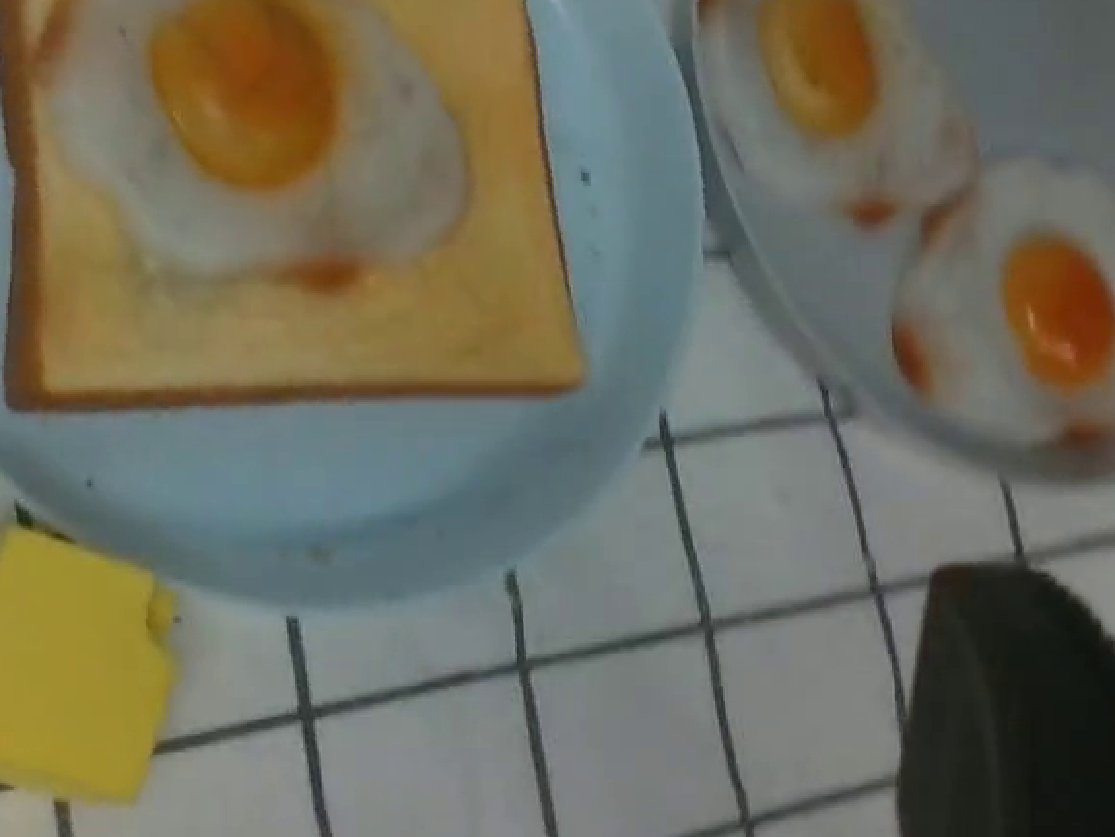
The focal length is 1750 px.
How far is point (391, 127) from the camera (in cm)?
35.4
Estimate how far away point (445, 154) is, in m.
0.36
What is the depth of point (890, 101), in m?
0.47
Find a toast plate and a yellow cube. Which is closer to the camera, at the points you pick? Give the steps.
Toast plate: pixel (284, 503), depth: about 35.7 cm
Yellow cube: pixel (33, 707), depth: about 28.8 cm
Comparison: 28.8 < 35.7
Answer: yellow cube
